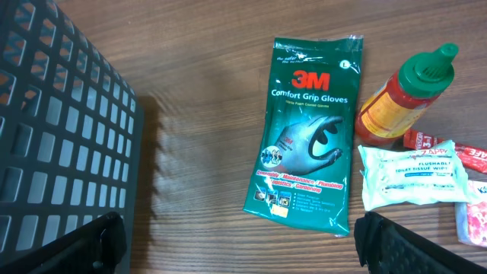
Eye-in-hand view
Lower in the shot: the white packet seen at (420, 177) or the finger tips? The finger tips are lower in the shot.
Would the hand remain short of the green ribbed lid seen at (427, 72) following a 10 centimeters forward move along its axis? Yep
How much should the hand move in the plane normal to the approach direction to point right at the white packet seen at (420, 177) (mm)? The in-plane displacement from the gripper axis to the white packet seen at (420, 177) amounts to 213 millimeters right and 102 millimeters down.
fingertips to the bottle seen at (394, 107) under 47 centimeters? Yep
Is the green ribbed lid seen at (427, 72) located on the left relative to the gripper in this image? Nope
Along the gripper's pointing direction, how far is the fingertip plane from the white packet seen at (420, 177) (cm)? Approximately 17.4 centimeters.
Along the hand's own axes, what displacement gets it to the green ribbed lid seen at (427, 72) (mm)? You'd move 157 millimeters right, 30 millimeters up and 143 millimeters forward.
